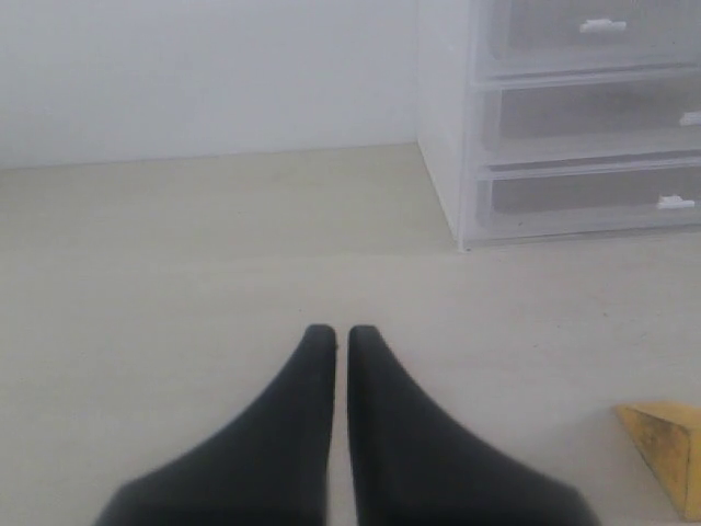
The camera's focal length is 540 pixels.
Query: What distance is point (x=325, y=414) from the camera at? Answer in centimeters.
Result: about 8.2 cm
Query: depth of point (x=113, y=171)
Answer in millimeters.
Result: about 671 mm
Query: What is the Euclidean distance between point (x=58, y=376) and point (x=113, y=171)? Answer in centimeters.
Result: about 34.9 cm
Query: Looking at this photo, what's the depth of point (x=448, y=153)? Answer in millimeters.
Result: about 498 mm
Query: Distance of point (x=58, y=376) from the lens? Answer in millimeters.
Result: about 386 mm
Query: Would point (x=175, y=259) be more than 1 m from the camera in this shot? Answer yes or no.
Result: no
